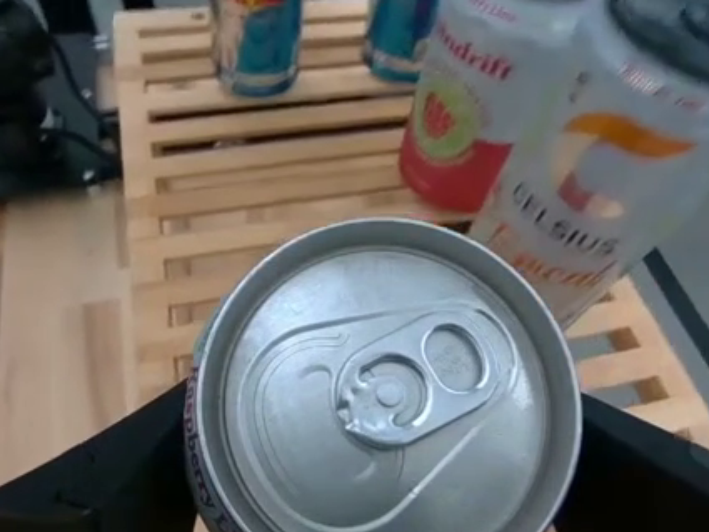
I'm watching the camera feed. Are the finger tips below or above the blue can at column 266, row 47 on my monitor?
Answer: below
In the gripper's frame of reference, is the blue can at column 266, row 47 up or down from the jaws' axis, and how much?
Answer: up by 83 mm
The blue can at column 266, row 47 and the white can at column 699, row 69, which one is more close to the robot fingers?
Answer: white can
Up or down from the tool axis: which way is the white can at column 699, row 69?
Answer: up
